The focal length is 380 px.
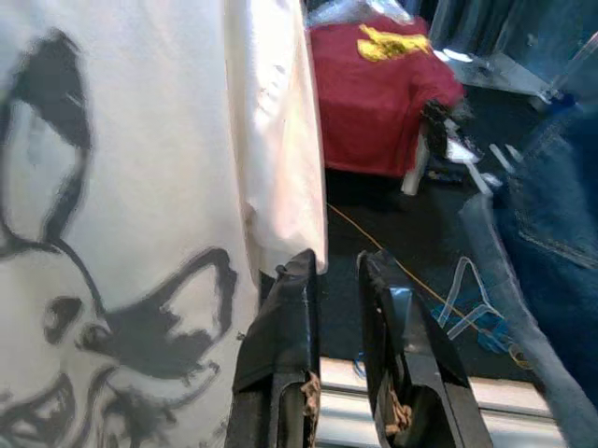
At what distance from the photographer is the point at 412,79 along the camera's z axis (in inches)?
45.89

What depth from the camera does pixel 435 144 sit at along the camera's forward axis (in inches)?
43.27

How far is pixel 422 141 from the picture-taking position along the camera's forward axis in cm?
115.0

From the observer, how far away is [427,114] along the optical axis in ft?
3.545

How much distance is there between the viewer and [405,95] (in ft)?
3.812

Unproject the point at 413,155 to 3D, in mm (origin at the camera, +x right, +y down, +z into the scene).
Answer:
(355, -200, 1170)

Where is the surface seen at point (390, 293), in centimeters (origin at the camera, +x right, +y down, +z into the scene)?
(1.9, 1.6, 7.9)

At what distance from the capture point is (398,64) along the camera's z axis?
1.206 metres

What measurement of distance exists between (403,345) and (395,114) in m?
1.170

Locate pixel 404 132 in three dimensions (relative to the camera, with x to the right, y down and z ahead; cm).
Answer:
(32.2, -27.0, 115.6)

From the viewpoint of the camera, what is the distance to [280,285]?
8.3 centimetres

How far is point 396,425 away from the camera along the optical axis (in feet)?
0.212

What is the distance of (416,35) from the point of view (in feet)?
4.349
